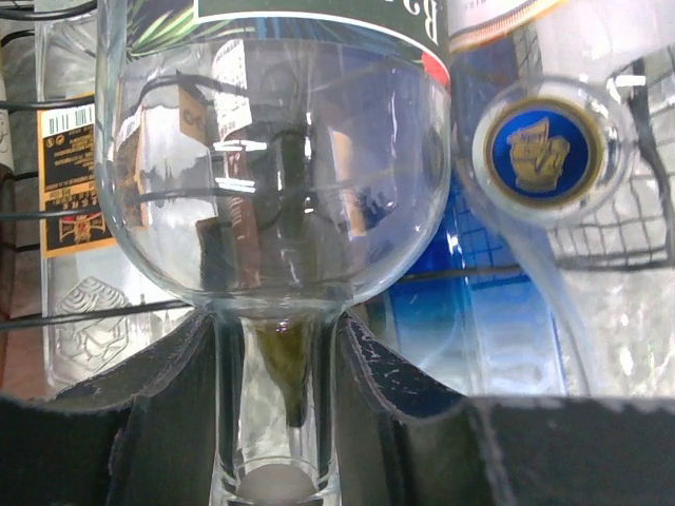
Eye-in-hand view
What's the distance from my viewpoint to the point at (303, 114)? (in inches) Number only. Answer: 3.6
The point at (367, 401) — depth? (in inches) Number only. Answer: 2.8
For the point at (258, 318) and the point at (193, 464), which is farther from the camera? Answer: point at (258, 318)
Measure how far the point at (193, 464) and the point at (428, 359) are from each other. (in inches) Number only. Answer: 6.8
Depth ordering question: the point at (119, 158) in front of the point at (23, 307) relative to the camera? (Y/N) Answer: Y.
Compute the depth of the point at (428, 359) in camera coordinates. (in inches) Number only. Answer: 9.5
how far the point at (23, 307) from the point at (303, 114)
(in inches) Number only. Answer: 9.0
